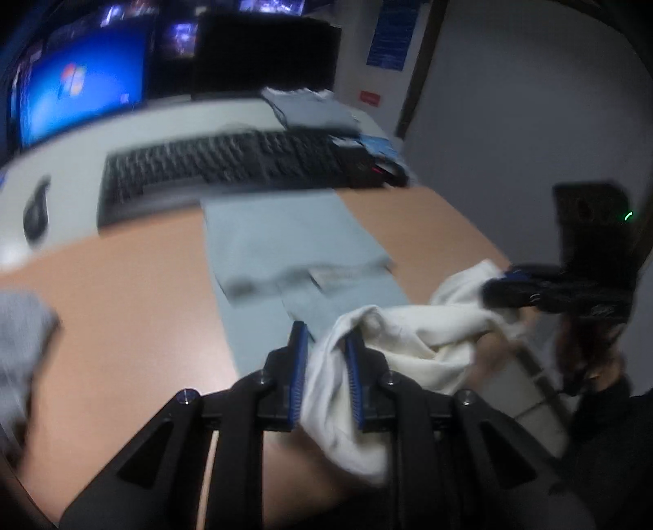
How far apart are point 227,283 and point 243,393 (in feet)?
0.658

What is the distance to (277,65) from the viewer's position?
1.775 feet

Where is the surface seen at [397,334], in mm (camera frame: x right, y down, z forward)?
(37, 36, 125)

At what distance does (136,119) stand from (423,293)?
68.9cm

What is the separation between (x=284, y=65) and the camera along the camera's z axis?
0.551 metres

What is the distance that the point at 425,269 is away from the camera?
0.344m

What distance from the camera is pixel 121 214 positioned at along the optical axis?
0.902 ft

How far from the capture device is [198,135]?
36.6 cm

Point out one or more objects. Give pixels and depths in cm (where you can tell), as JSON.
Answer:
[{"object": "mouse", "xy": [34, 212]}, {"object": "brown table", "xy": [130, 310], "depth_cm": 20.1}, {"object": "black keyboard", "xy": [228, 167], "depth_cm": 36.6}, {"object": "cream-white garment", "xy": [412, 338], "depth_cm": 12.6}, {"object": "folded light grey-blue garment", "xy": [293, 253], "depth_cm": 29.7}]

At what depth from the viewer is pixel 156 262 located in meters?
0.251

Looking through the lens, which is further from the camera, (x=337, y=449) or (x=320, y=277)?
(x=320, y=277)

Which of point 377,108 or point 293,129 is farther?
point 377,108

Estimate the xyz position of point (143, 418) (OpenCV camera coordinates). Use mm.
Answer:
(-155, 129, 138)

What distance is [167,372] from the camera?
17.5cm

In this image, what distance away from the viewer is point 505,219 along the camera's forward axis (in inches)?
45.35

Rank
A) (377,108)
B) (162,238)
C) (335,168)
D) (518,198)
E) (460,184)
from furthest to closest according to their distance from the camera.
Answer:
(377,108), (460,184), (518,198), (335,168), (162,238)

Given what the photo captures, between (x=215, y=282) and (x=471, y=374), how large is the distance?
11.66 inches

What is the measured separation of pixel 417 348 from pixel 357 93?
2586mm
